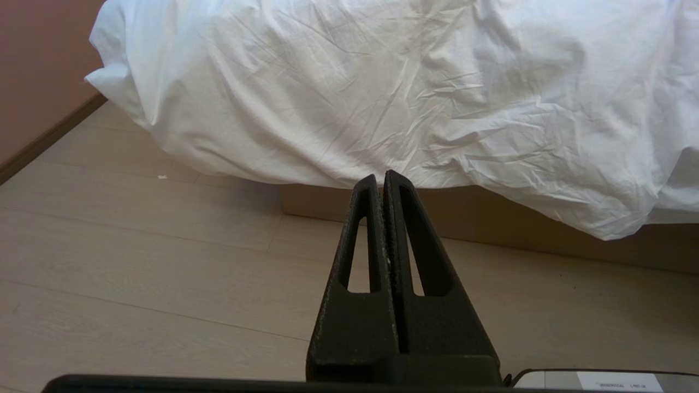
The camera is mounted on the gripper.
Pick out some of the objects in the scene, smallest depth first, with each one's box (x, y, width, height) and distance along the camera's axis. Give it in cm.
- white bed sheet: [86, 0, 613, 239]; 44.7 cm
- wooden bed: [280, 184, 419, 90]; 83.9 cm

